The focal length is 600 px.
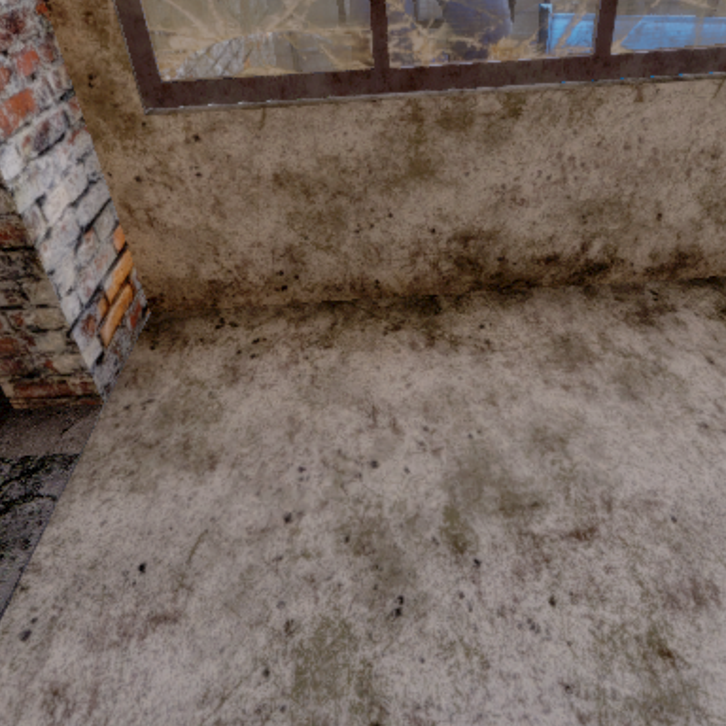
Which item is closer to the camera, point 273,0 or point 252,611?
point 252,611

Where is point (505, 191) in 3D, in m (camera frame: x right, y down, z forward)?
(0.52, -0.63, 2.11)

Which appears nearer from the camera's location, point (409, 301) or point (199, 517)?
point (199, 517)

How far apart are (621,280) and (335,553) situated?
5.10ft

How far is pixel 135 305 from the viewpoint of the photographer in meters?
2.34

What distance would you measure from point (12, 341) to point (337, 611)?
127cm

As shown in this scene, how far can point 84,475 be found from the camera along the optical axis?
74.5 inches

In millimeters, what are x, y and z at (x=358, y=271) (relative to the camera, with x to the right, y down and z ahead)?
(-16, -371, 2343)

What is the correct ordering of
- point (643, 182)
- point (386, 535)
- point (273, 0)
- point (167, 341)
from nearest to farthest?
point (386, 535)
point (643, 182)
point (167, 341)
point (273, 0)

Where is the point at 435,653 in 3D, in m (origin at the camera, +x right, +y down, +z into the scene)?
(0.16, 0.62, 1.43)

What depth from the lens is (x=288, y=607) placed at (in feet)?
5.06

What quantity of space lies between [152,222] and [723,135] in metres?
2.06

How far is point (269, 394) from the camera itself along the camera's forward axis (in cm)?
208

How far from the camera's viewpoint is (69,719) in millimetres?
1416

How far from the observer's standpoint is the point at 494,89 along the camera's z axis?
1.90 m

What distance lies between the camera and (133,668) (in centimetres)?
148

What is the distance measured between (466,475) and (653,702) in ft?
2.14

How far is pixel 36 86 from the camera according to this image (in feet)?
5.50

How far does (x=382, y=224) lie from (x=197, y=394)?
0.89m

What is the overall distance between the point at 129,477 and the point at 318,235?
3.36 feet

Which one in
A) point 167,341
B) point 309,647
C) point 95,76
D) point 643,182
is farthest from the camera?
point 167,341

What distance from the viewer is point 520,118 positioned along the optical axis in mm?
1923

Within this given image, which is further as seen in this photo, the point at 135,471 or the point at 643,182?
the point at 643,182
